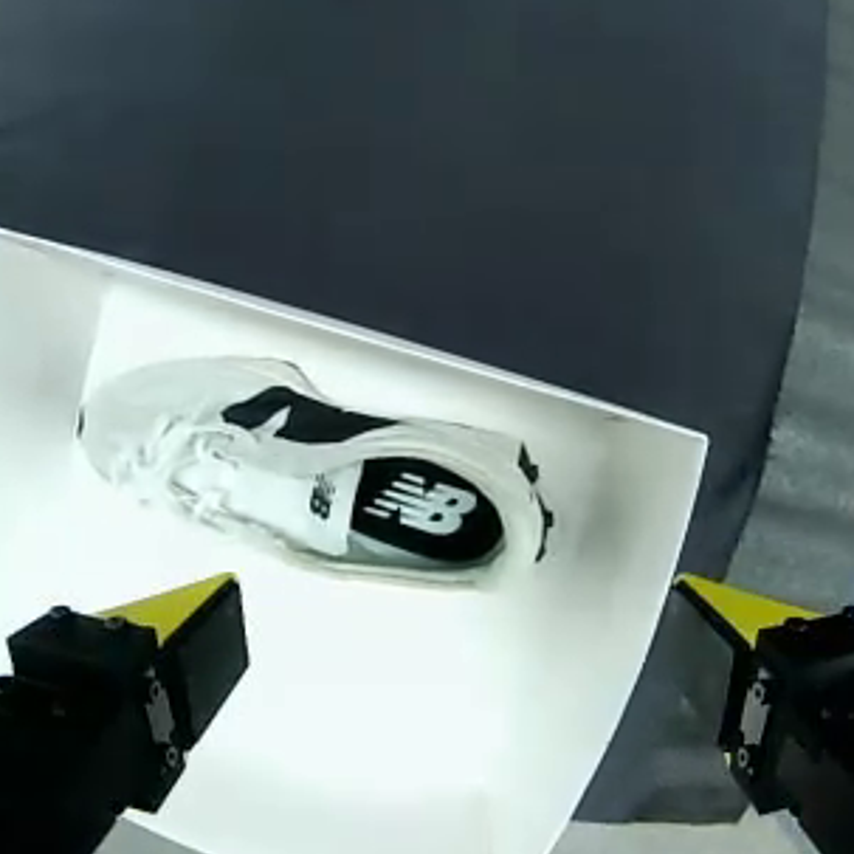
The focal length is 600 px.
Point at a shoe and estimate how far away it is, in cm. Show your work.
Pixel: (224, 438)
Endpoints: (289, 547), (336, 408)
Size in pixels = sqrt((336 - 289)^2 + (547 - 408)^2) = 147 px
Physical size ≈ 7.7 cm
Distance = focal length * physical size / size in pixels = 600 * 7.7 / 147 = 31.4 cm
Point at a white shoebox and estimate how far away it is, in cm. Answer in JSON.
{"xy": [398, 756], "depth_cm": 36.2}
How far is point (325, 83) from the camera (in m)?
0.387
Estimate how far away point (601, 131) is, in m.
0.388
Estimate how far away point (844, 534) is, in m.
0.379
